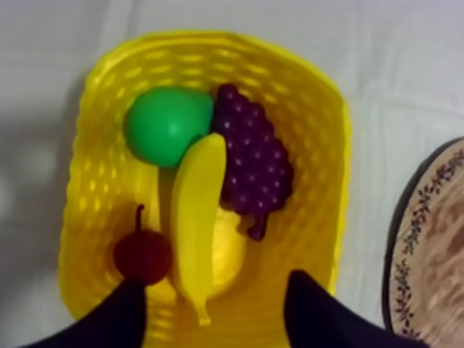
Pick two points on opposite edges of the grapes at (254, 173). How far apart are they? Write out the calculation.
Real size ≈ 12.9 cm
Edges: (245, 97), (263, 236)
Size in pixels = √((263 − 245)² + (236 − 97)²) = 140 px
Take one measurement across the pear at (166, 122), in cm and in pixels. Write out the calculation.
Real size ≈ 6.9 cm
Edges: (156, 164), (176, 87)
Size in pixels = √((176 − 156)² + (164 − 87)²) = 80 px
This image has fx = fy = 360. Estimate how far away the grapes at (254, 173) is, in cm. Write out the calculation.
Depth = focal length × real size / size in pixels = 360 × 12.9 / 140 = 33.2 cm
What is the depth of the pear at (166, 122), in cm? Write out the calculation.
Depth = focal length × real size / size in pixels = 360 × 6.9 / 80 = 31.1 cm
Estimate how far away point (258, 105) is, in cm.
31.4
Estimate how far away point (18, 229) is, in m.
0.333
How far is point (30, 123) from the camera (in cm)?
34.3
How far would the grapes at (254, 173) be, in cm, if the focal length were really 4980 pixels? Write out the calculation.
Depth = focal length × real size / size in pixels = 4980 × 12.9 / 140 = 458.9 cm
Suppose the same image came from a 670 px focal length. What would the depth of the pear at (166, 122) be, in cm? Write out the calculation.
Depth = focal length × real size / size in pixels = 670 × 6.9 / 80 = 57.8 cm
